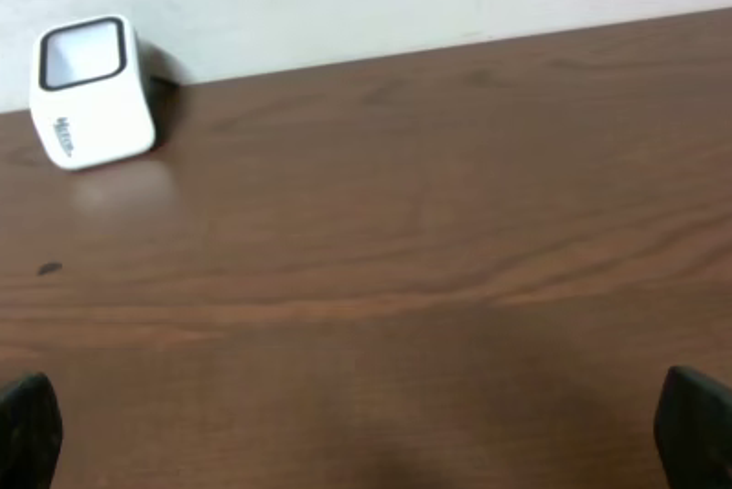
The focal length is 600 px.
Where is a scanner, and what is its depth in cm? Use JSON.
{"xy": [97, 90], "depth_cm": 46.0}
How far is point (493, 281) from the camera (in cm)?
31.6
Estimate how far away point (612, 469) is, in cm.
22.6
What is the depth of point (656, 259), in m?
0.310
